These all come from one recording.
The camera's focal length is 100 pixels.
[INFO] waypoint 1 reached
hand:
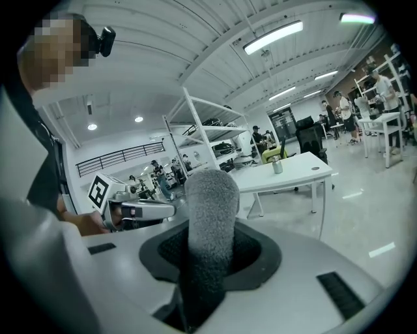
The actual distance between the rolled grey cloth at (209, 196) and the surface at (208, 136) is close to 5.6 feet.
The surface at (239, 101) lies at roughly 12.2 feet from the camera.
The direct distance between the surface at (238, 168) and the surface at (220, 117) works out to 4.0 feet.
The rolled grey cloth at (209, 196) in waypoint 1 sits 0.2 feet from the camera.
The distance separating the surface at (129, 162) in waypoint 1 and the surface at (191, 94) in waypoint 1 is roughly 18.3 feet.
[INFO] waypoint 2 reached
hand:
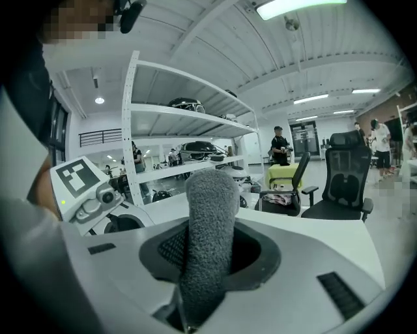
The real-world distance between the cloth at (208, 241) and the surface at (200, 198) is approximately 0.1 feet.
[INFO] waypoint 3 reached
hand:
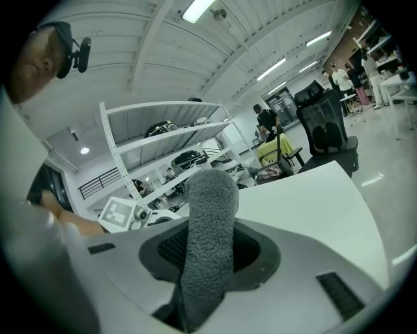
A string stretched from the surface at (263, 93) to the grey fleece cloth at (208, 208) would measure 22.6 feet.
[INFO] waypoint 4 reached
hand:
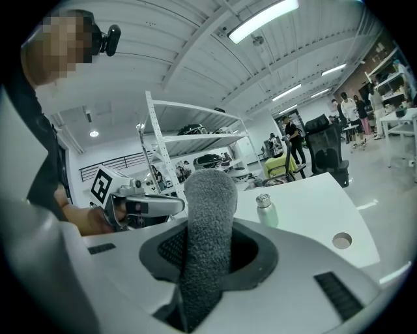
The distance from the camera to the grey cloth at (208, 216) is 0.2 feet.
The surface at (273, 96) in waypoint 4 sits 11.0 feet from the camera.
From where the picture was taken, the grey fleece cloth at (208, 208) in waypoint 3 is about 0.2 feet away.
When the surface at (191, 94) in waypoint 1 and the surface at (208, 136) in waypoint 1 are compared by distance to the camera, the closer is the surface at (208, 136) in waypoint 1.
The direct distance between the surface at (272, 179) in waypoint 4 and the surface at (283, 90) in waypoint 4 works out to 14.8 feet.
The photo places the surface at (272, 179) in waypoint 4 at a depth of 3.9 feet.
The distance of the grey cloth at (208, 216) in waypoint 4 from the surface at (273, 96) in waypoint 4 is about 17.7 feet.
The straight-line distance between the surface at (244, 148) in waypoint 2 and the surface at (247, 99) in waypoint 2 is 7.4 feet.
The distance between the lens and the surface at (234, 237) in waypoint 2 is 0.2 feet.
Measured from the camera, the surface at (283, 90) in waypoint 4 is 9.8 feet away.
